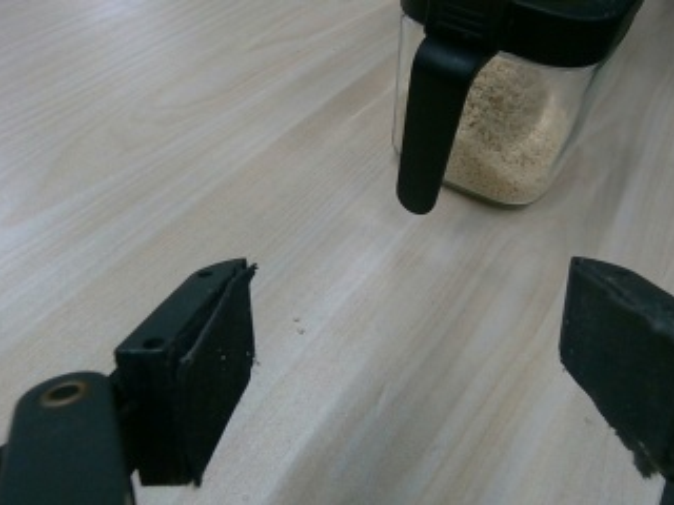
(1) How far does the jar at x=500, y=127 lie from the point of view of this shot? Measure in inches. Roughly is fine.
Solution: about 6 inches
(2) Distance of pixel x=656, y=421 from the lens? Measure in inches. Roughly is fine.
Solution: about 3 inches
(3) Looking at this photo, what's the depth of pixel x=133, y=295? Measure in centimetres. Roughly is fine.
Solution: about 17 centimetres
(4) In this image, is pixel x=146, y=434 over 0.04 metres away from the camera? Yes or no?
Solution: yes
